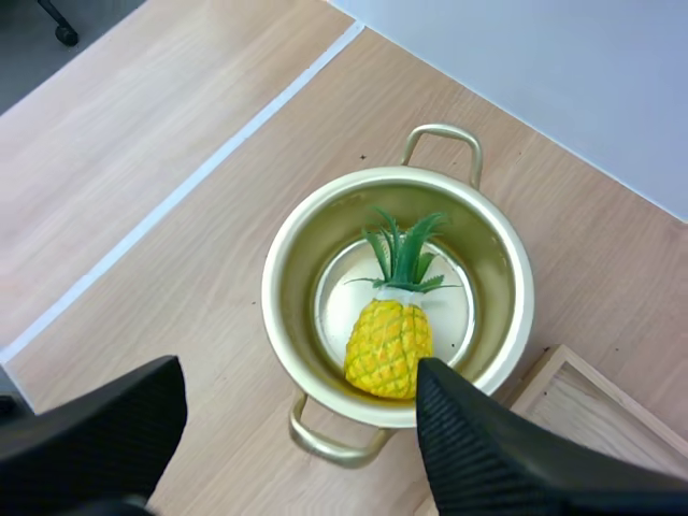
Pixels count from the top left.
The camera sees the point at (562, 430) at a depth of 0.28m.
Of the pair the point at (475, 103) and the point at (565, 312), the one farther out is the point at (475, 103).
Looking at the point at (323, 402) and the point at (178, 331), the one further back is the point at (178, 331).
The 3D distance between the point at (178, 331) and the point at (565, 312) comes to 0.30m.
The distance between the lens and the point at (92, 244) is 0.37m.
From the viewpoint of this photo, the point at (116, 371) is 0.33m away.
A straight line from the point at (323, 402) to the point at (475, 103) would be 0.29m long.
